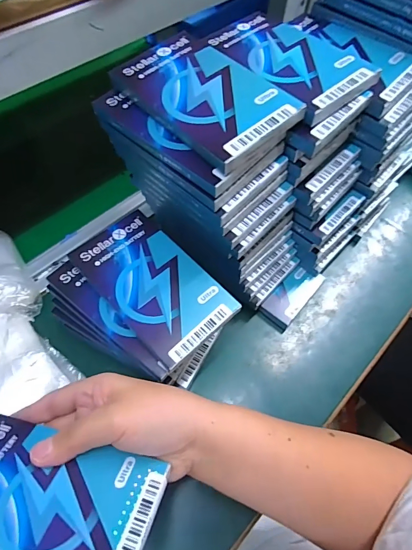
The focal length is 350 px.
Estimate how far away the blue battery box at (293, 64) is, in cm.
28.6
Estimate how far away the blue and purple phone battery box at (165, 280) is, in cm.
29.7
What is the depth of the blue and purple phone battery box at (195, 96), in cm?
26.4
